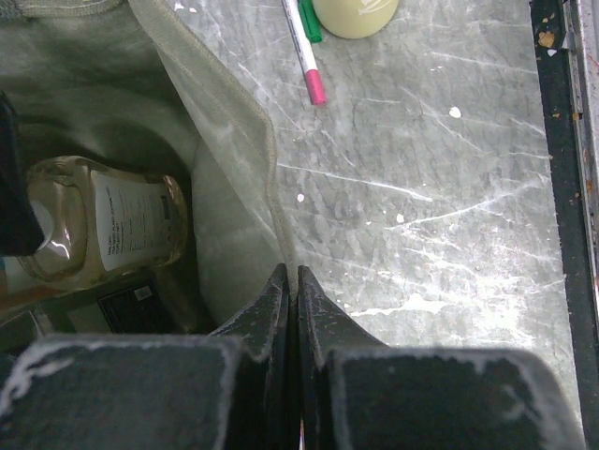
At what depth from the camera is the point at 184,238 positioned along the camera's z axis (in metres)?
0.361

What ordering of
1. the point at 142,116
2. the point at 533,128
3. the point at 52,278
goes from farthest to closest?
the point at 533,128, the point at 142,116, the point at 52,278

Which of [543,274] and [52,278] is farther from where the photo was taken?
[543,274]

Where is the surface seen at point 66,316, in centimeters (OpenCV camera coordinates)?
(-14.9, 5.7, 23.4)

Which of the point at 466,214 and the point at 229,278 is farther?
the point at 466,214

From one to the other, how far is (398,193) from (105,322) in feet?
0.861

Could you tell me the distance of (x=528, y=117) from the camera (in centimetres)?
32.0

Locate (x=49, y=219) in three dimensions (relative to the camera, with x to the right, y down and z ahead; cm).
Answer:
(-14.7, -0.5, 21.3)

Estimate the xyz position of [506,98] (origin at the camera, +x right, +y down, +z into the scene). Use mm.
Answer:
(184, -114, 322)

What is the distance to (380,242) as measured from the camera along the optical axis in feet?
1.125

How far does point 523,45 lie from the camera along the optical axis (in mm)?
318

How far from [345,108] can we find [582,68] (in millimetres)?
208

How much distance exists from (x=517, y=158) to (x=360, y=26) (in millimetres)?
179

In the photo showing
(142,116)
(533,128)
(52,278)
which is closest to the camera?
(52,278)

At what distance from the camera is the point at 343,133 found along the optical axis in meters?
0.344

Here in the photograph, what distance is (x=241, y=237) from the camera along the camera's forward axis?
0.921ft

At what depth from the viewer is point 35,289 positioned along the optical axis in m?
0.235

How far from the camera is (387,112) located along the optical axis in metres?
0.337

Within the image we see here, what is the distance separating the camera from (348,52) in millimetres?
340

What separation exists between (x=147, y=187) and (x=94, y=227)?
7.5 centimetres

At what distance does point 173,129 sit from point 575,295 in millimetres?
378

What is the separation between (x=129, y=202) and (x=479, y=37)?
0.329 metres

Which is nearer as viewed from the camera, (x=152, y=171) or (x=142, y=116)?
(x=142, y=116)
